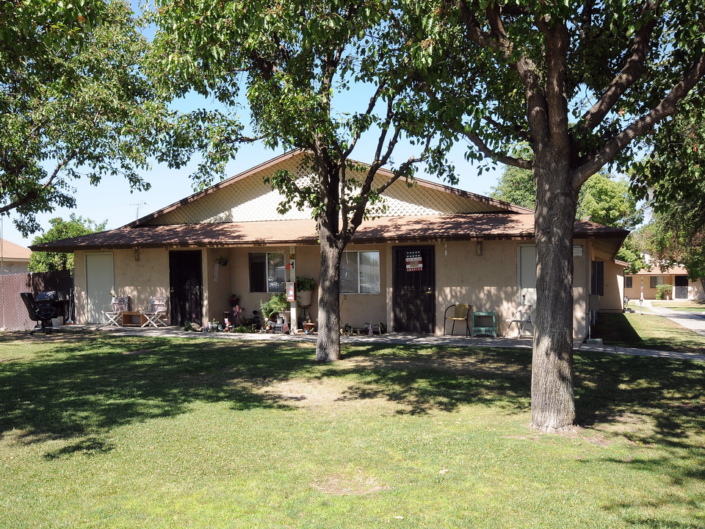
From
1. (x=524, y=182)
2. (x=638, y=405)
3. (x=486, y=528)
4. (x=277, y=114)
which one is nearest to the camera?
(x=486, y=528)

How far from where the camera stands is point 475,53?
870 centimetres

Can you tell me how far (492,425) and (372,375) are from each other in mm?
3361

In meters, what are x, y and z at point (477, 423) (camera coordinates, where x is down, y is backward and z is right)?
(1.90, -6.92, 1.50)

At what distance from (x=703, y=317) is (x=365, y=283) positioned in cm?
1822

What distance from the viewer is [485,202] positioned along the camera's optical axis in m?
15.2

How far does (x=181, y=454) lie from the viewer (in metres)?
5.71

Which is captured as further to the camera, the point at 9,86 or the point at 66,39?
the point at 9,86

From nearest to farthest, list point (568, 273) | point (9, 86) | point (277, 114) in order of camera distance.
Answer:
point (568, 273), point (277, 114), point (9, 86)

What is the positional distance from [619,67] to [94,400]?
29.2ft

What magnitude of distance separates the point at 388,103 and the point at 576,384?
5.93 metres

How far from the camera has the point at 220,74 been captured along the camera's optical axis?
416 inches

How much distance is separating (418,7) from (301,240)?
838 cm

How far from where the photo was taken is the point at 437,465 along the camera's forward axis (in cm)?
538

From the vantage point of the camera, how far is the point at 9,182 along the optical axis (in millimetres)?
13949

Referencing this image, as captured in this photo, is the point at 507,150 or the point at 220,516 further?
the point at 507,150

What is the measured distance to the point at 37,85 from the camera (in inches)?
488

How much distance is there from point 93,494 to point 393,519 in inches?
96.2

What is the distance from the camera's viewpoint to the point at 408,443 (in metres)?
6.10

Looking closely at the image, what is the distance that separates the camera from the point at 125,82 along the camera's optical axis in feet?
50.3

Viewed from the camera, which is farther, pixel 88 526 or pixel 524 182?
pixel 524 182

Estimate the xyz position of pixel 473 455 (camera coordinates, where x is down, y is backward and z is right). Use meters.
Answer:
(1.86, -5.63, 1.18)

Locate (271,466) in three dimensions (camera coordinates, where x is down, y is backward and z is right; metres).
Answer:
(1.87, -5.34, -0.75)
